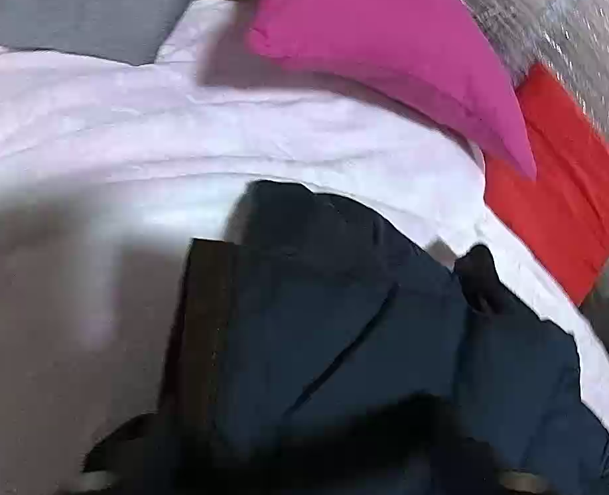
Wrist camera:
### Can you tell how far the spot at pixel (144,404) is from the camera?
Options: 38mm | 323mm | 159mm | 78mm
159mm

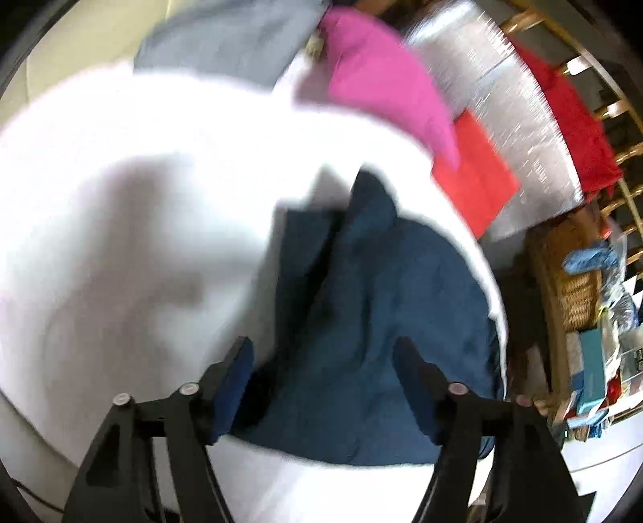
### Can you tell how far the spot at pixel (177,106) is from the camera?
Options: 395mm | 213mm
213mm

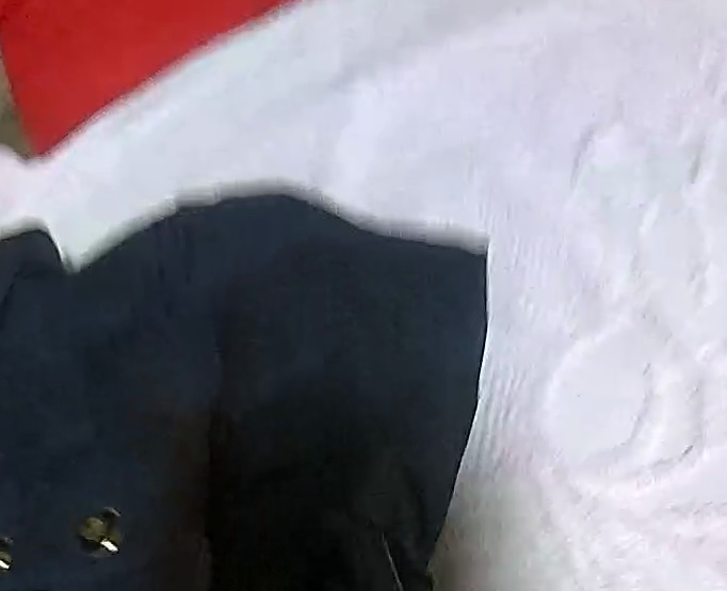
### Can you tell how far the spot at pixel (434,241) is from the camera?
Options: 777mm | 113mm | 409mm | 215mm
215mm

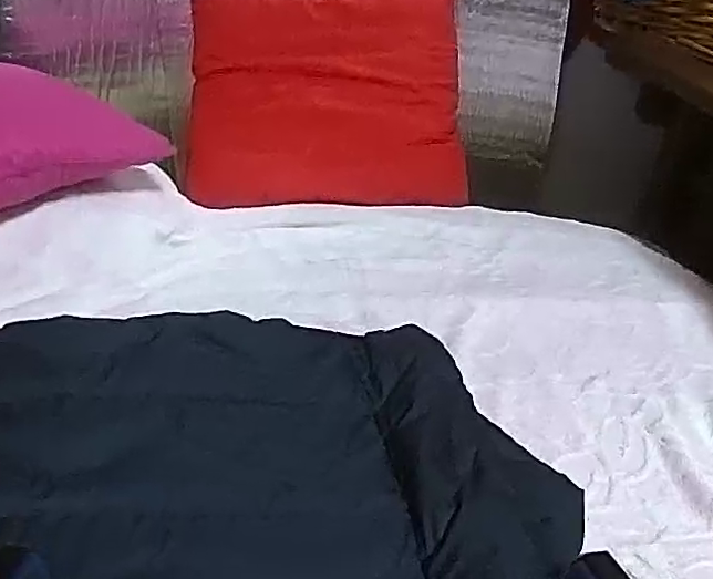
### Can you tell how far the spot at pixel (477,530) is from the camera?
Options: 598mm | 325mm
325mm

